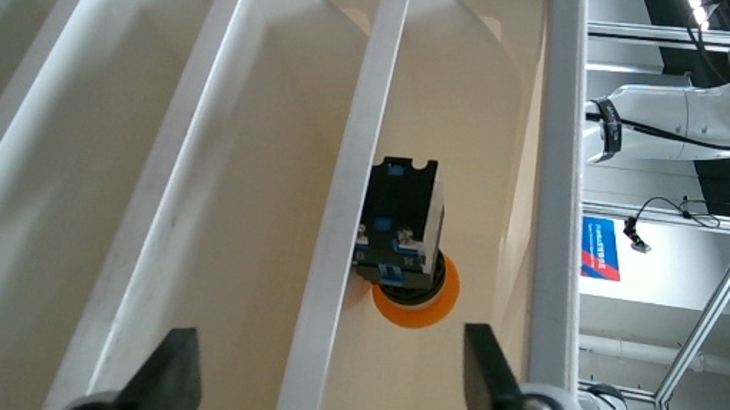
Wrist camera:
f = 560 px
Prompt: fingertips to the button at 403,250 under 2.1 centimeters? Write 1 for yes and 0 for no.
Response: 0

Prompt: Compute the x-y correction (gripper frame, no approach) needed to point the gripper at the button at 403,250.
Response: right 2.2 centimeters, then up 2.2 centimeters

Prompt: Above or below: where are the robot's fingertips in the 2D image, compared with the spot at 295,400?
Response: above

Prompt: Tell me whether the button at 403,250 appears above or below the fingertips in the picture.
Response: above

